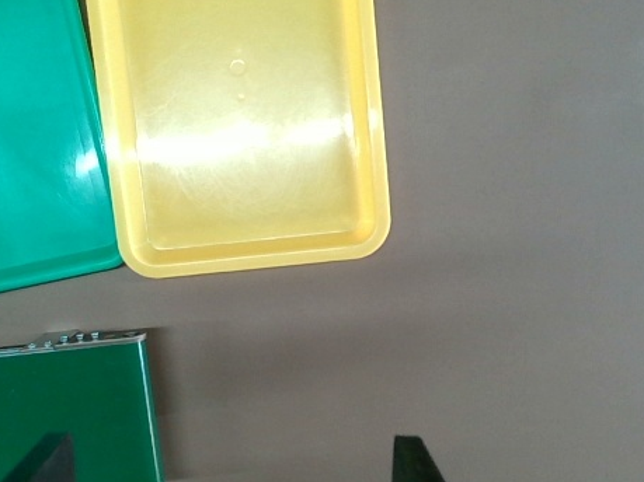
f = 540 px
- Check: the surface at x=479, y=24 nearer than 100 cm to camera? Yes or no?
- Yes
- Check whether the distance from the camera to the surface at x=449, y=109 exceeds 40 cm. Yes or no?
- Yes
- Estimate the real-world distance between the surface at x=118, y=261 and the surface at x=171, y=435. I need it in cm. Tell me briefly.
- Best guess: 19.5 cm.
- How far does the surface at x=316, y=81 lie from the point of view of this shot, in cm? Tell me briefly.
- Estimated at 53.8 cm.
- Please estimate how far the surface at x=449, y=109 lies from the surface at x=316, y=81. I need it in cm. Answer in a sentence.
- I'd say 13.5 cm.
